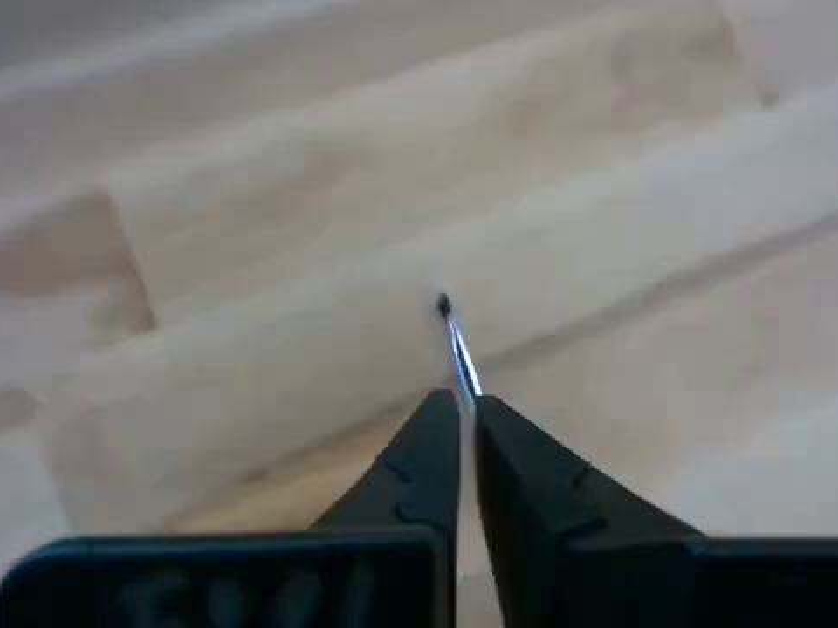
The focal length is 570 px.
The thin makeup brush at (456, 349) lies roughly 41mm from the fingertips.
